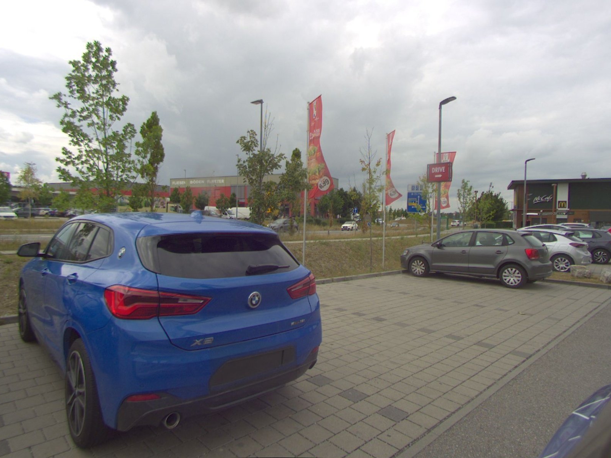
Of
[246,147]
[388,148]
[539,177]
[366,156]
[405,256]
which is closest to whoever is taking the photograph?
[405,256]

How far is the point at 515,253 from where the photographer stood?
32.5ft

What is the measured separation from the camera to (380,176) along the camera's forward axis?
18882 millimetres

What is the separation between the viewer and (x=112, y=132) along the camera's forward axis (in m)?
9.11

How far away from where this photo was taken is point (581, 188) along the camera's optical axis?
7205 centimetres

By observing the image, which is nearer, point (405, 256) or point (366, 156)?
point (405, 256)

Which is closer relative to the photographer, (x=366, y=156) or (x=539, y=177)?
(x=366, y=156)

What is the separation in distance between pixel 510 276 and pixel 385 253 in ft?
41.0

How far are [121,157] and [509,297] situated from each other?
9.31 metres

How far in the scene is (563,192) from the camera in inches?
2880

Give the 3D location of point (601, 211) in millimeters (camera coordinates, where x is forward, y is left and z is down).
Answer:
(70051, -51636, -3037)

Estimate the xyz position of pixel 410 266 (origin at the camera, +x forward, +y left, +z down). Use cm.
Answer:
(1179, -316, 109)

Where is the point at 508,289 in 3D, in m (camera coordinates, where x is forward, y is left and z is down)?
(9.18, -4.71, 1.36)

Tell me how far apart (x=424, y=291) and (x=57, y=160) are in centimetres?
966

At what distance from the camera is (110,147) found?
10179 millimetres

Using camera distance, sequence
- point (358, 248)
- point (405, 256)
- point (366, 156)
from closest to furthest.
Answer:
1. point (405, 256)
2. point (366, 156)
3. point (358, 248)

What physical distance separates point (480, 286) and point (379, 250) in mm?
15378

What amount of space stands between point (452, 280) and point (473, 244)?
1102 millimetres

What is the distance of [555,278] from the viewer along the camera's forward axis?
11047 millimetres

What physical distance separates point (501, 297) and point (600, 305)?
162 centimetres

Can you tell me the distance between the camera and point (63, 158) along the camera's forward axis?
9.58 m

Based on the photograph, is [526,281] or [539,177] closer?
[526,281]

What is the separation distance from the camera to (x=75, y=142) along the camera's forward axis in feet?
30.0
